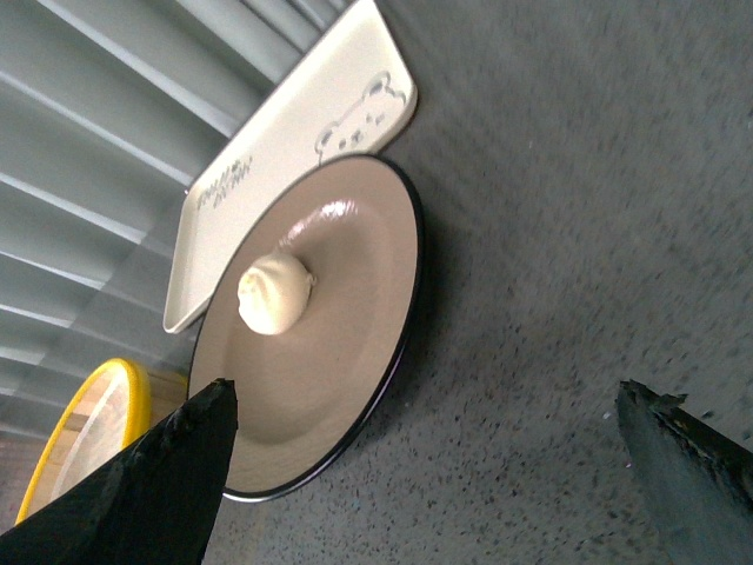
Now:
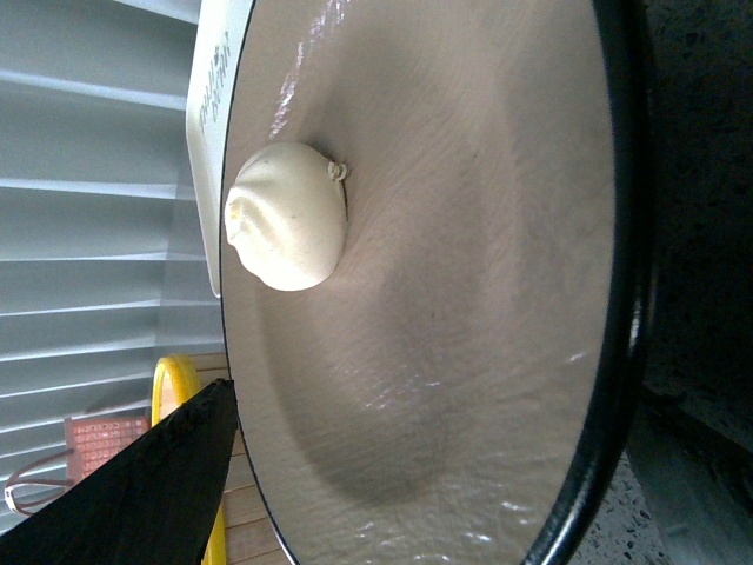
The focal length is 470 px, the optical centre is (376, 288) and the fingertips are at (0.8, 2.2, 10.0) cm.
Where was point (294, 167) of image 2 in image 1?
[291, 270]
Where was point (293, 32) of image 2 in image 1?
[313, 204]
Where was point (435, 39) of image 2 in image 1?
[378, 245]
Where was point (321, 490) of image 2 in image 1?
[243, 442]
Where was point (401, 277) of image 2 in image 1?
[327, 339]
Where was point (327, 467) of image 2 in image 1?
[250, 432]
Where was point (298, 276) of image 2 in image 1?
[270, 326]
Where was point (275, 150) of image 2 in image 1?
[283, 256]
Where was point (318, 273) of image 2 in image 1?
[281, 328]
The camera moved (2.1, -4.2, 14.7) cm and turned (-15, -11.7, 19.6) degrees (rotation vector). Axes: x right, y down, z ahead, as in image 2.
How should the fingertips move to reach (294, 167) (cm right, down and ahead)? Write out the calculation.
Match in image 1: (291, 270)
Lens distortion: small
Without the rotation = (291, 270) rotated by (15, 11.7, -19.6) degrees = (363, 160)
Shift in x = 363 − 294 = 69 px
Pixels from centre = 363 − 376 = -13 px
Depth = (focal length × move right − pixels from centre × move ahead) / shift = (470 × 2.1 − (-13) × 14.7) / 69 = (987 − (-191.1)) / 69 = 1178.1 / 69 = 17.1 cm
Right of the camera = (x − centre x) × depth / focal length = (294 − 376) × 17.1 / 470 = -3.0 cm
Down from the camera = (y − centre y) × depth / focal length = (167 − 288) × 17.1 / 470 = -4.4 cm
Offset = (right, down, depth) − fingertips = (-3.0, -4.4, 17.1) − (0.8, 2.2, 10.0) = (-3.8, -6.6, 7.1) cm
Between the fingers? no
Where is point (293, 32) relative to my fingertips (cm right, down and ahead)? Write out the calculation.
Match in image 1: (313, 204)
Lens distortion: small
Without the rotation = (313, 204) rotated by (15, 11.7, -19.6) degrees = (359, 84)
Shift in x = 359 − 293 = 66 px
Pixels from centre = 359 − 376 = -17 px
Depth = (focal length × move right − pixels from centre × move ahead) / shift = (470 × 2.1 − (-17) × 14.7) / 66 = (987 − (-249.9)) / 66 = 1236.9 / 66 = 18.7 cm
Right of the camera = (x − centre x) × depth / focal length = (293 − 376) × 18.7 / 470 = -3.3 cm
Down from the camera = (y − centre y) × depth / focal length = (32 − 288) × 18.7 / 470 = -10.2 cm
Offset = (right, down, depth) − fingertips = (-3.3, -10.2, 18.7) − (0.8, 2.2, 10.0) = (-4.1, -12.4, 8.7) cm
Between the fingers? no
